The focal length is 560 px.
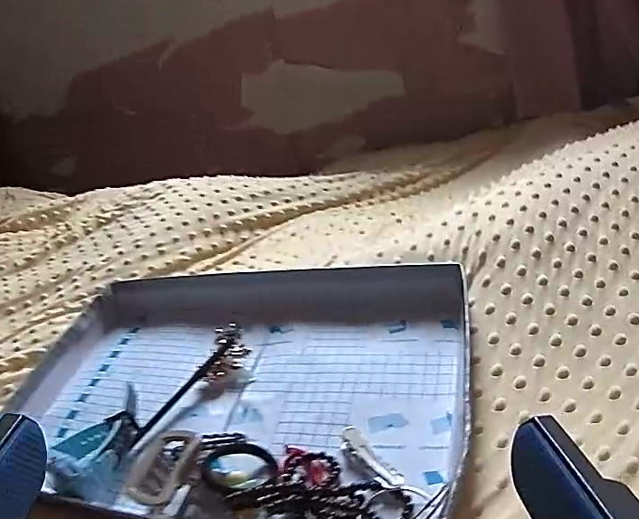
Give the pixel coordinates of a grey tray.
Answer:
(456, 318)

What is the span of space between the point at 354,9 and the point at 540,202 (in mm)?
780

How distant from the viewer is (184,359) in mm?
460

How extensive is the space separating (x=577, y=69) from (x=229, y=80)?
770 mm

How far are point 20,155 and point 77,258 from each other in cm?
109.9

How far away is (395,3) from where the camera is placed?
1.064m

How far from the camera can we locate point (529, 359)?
14.51 inches

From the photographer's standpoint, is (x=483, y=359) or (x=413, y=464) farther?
(x=483, y=359)

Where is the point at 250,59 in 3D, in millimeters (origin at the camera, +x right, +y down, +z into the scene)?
(-153, -457, 1210)

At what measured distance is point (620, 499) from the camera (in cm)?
7.8

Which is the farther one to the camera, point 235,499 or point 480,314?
point 480,314

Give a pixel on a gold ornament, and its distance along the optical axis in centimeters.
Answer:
(196,377), 41.3 centimeters

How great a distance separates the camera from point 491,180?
0.812 m

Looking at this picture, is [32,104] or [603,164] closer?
[603,164]

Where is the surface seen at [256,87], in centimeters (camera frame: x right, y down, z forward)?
(-14.1, -39.6, 123.3)

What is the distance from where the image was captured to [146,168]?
1418 millimetres

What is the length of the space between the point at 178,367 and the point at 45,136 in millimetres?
1315

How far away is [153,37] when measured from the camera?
125.4 centimetres

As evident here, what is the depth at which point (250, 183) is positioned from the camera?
78.6 cm
